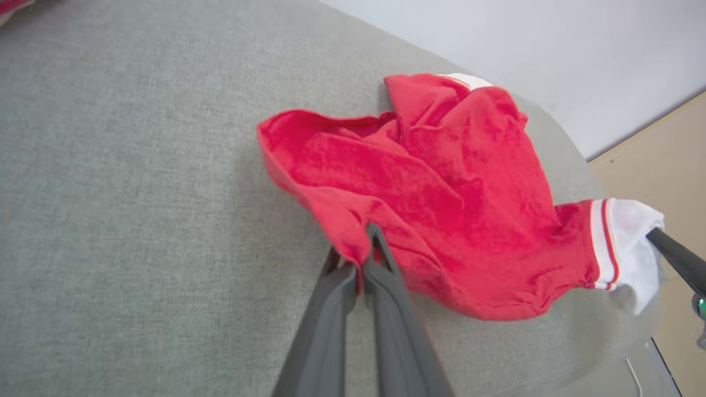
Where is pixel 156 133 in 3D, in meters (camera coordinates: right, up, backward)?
(-0.112, 0.032, -0.153)

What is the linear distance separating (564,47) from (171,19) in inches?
39.24

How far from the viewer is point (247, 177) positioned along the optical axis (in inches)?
6.51

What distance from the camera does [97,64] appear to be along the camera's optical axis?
156mm

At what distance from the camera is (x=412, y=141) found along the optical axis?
209mm

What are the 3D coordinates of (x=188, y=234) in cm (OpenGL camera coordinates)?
(-8.4, -2.3, -13.9)

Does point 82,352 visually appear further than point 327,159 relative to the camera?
No

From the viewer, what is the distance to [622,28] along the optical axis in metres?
0.733

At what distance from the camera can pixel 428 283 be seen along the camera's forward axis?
154mm

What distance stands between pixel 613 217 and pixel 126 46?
0.406 meters

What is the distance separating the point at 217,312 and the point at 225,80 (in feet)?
0.498

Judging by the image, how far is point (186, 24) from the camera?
0.204m

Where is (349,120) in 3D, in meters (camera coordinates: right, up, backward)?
(-0.002, 0.051, -0.202)

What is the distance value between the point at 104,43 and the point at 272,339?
208mm

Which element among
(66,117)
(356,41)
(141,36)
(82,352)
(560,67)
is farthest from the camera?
(560,67)

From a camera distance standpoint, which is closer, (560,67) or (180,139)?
(180,139)

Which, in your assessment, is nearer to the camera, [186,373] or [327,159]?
[186,373]

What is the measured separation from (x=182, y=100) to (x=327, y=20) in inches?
8.25

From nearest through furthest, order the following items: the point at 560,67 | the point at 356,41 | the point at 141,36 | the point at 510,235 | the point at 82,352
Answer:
the point at 82,352 < the point at 141,36 < the point at 510,235 < the point at 356,41 < the point at 560,67

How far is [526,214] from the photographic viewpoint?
251mm

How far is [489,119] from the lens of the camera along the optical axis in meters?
0.251

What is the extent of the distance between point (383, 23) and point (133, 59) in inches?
24.42

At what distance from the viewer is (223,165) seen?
0.162 meters
